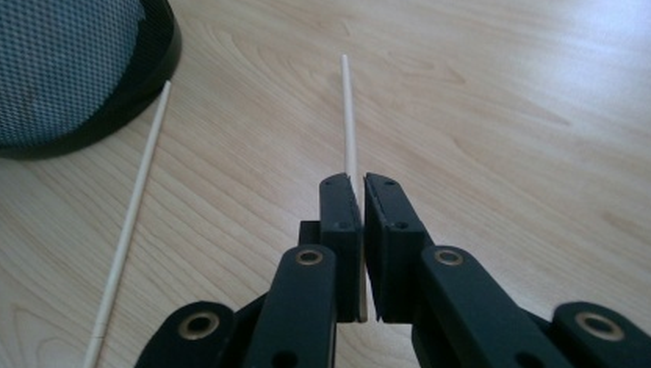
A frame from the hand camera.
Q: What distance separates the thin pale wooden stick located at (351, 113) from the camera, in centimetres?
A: Maybe 23.6 centimetres.
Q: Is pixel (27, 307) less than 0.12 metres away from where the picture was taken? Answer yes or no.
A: No
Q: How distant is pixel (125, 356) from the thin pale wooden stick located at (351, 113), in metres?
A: My estimate is 0.194 metres.
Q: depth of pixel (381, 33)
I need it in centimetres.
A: About 27.4 centimetres from the camera.
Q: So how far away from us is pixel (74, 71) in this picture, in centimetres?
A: Estimated at 21.2 centimetres.
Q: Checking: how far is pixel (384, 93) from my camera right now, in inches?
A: It's 9.6 inches away.
